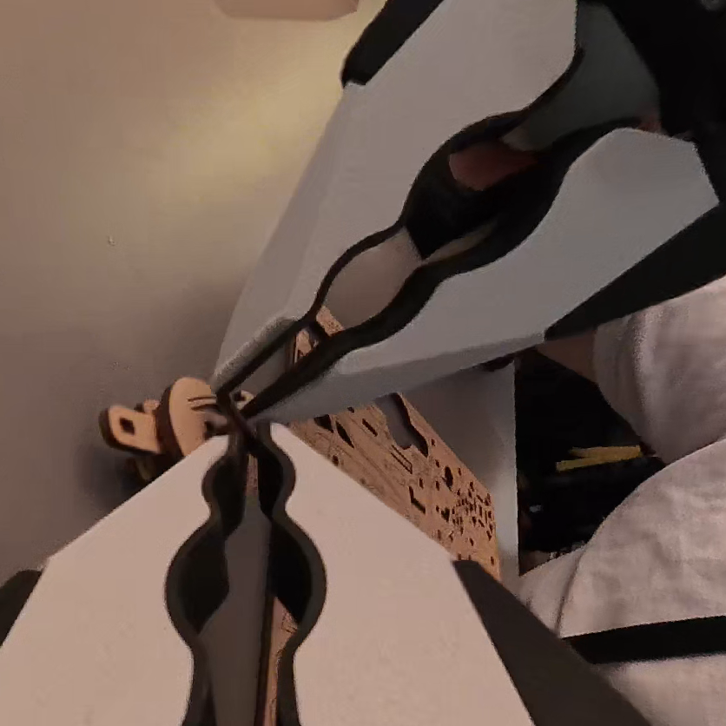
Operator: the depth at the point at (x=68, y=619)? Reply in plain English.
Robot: From the lens, the point at (x=68, y=619) is about 0.077 metres away.
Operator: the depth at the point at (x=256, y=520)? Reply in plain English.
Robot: From the lens, the point at (x=256, y=520) is about 0.185 metres away.
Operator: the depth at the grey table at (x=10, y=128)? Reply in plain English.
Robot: From the lens, the grey table at (x=10, y=128) is about 0.155 metres away.
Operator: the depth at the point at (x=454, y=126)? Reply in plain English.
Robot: From the lens, the point at (x=454, y=126) is about 0.145 metres away.
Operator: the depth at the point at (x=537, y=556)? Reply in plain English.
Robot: From the lens, the point at (x=537, y=556) is about 1.917 metres away.
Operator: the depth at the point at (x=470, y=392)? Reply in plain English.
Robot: From the lens, the point at (x=470, y=392) is about 0.396 metres away.
